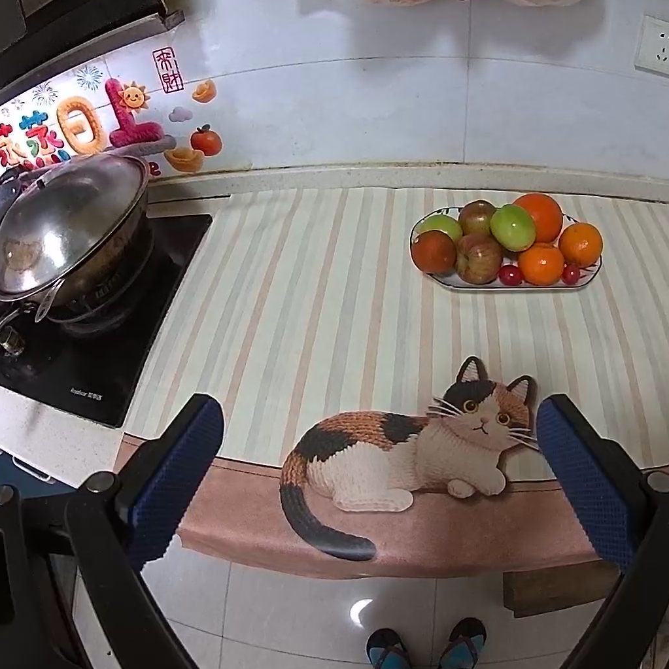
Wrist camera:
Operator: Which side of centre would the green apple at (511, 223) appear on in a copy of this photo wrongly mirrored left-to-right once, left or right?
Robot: left
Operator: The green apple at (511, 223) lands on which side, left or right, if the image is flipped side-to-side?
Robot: left
